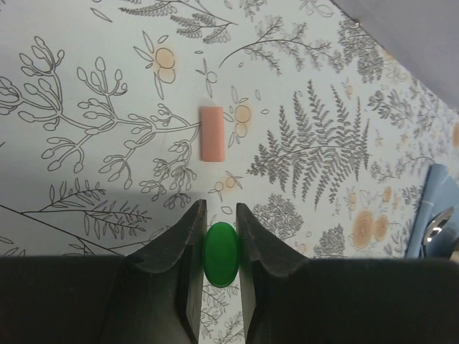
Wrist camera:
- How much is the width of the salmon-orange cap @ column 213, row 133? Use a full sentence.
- The estimated width of the salmon-orange cap @ column 213, row 133 is 1.3 centimetres.
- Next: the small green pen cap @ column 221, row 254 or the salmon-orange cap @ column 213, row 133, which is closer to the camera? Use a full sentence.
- Comparing how far the small green pen cap @ column 221, row 254 and the salmon-orange cap @ column 213, row 133 are from the camera, the nearer is the small green pen cap.
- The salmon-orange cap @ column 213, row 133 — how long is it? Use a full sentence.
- The longest visible dimension of the salmon-orange cap @ column 213, row 133 is 3.1 centimetres.
